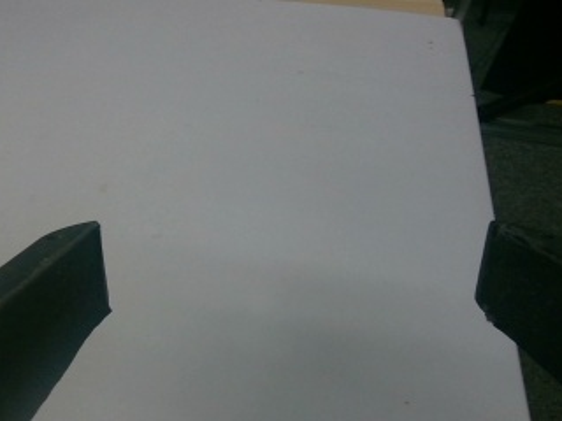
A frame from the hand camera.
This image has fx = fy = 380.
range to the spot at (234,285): 0.211 m
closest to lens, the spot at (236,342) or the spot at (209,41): the spot at (236,342)
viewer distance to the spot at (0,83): 0.321 m
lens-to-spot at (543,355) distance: 0.080 m
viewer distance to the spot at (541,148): 1.159 m
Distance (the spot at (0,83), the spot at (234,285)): 0.294 m
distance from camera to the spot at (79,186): 0.251 m
